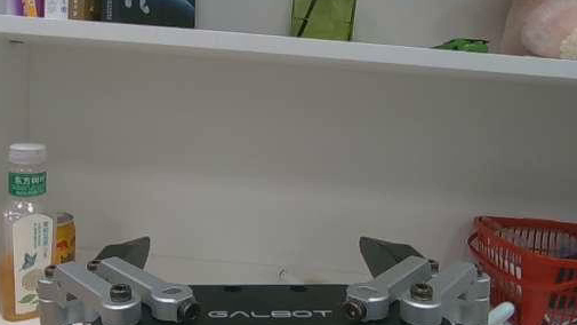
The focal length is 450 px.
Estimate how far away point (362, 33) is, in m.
0.682
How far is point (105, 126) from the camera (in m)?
0.711
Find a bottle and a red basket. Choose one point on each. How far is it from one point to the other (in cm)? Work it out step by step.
Bottle: at (26, 251), depth ~ 50.8 cm
Red basket: at (523, 253), depth ~ 52.7 cm
Difference in the image plane ~ 57.8 cm
Depth difference = 52.7 - 50.8 = 1.9 cm
Straight-line distance = sqrt(difference in the image plane**2 + depth difference**2) = sqrt(57.8**2 + 1.9**2) = 57.8 cm
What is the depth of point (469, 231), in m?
0.718
